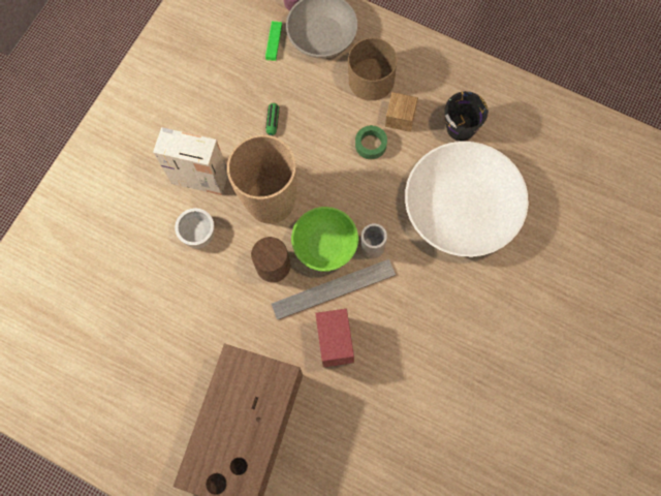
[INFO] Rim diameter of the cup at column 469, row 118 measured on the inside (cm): 6
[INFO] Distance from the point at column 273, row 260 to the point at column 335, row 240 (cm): 11
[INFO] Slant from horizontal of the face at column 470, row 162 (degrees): 33
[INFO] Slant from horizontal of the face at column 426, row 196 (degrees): 27
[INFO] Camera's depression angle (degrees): 73
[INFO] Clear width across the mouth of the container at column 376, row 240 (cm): 3
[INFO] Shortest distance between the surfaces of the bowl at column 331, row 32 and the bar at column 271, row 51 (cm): 2
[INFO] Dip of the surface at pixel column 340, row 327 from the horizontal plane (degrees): 0
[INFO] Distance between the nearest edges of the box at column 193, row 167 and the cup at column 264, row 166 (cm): 3
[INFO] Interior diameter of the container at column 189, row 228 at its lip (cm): 5
